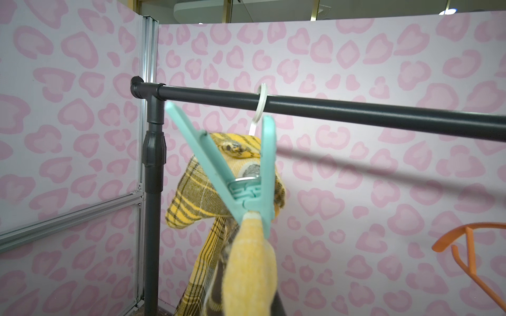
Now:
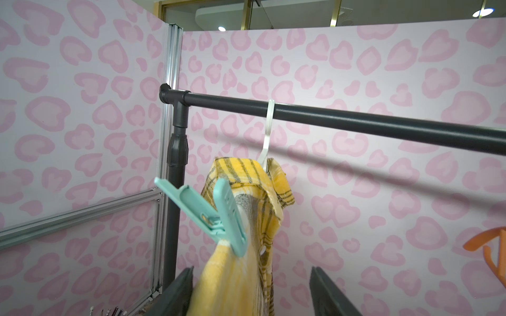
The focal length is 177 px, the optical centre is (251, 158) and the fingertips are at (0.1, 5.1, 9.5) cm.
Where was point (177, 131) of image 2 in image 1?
[153, 127]
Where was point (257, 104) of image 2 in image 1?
[240, 96]
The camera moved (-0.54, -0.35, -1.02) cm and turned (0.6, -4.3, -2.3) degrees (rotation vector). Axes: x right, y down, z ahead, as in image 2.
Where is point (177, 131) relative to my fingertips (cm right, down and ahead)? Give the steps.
Match in image 1: (153, 127)
Lens distortion: small
Corrected for the turn = (153, 127) rotated by (-0.6, 4.3, 2.3) degrees = (171, 127)
Disparity in x = 171 − 177 = -6 px, too small to triangulate
Estimated depth ≈ 29.0 cm
Right of the camera ≈ -12.0 cm
Down from the camera ≈ -4.2 cm
From the fingertips = (right, down, depth) − fingertips = (-12.0, -4.2, 29.0) − (0.1, 5.1, 9.5) = (-12.1, -9.3, 19.5) cm
Between the fingers? no
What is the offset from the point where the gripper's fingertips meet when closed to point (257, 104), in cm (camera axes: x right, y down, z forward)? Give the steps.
Match in image 1: (240, 96)
Lens distortion: small
Corrected for the turn = (240, 96) rotated by (-0.6, 4.3, 2.3) degrees = (256, 98)
Disparity in y = 98 − 104 = -6 px, too small to triangulate
Estimated depth ≈ 22.2 cm
Right of the camera ≈ 0.7 cm
Down from the camera ≈ -6.3 cm
From the fingertips = (right, down, depth) − fingertips = (0.7, -6.3, 22.2) − (0.1, 5.1, 9.5) = (0.6, -11.4, 12.7) cm
Between the fingers? no
